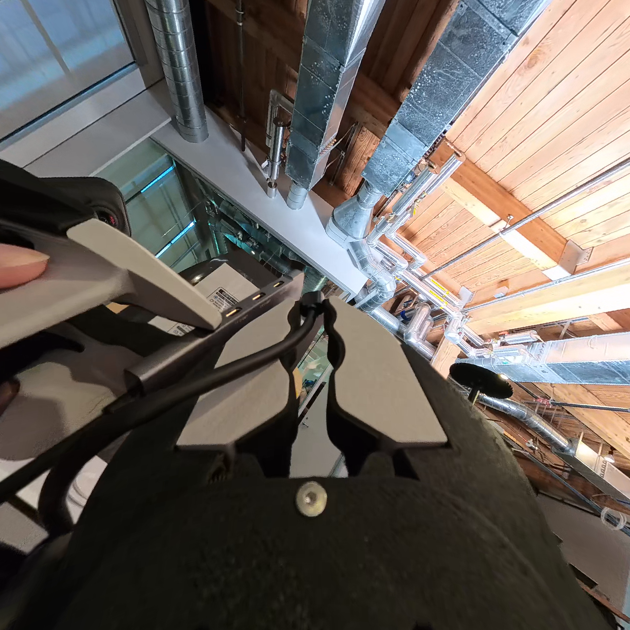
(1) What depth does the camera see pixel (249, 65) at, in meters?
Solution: 2.758
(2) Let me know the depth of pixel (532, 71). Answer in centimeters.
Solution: 166.2
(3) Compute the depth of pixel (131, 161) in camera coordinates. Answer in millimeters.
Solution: 2979
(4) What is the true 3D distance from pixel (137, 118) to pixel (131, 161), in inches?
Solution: 17.3
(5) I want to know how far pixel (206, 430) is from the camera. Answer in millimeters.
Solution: 67
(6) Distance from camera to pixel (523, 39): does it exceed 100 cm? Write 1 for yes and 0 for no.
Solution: 1
